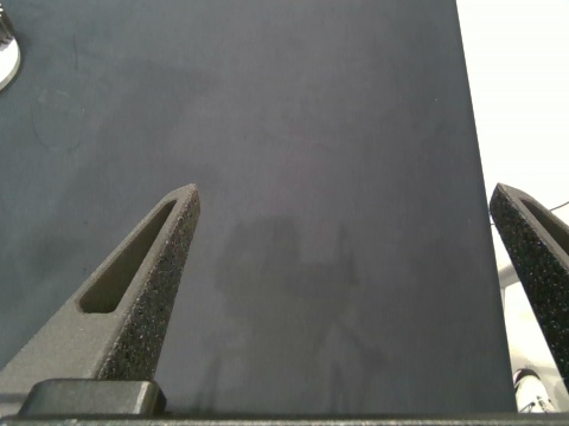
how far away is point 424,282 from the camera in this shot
The distance from the camera to point 424,282 is 0.376 metres.
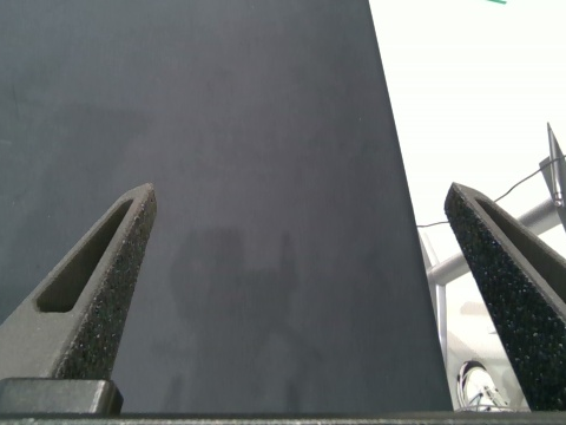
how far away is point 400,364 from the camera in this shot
The distance from the camera to point 400,364 is 0.390 metres.
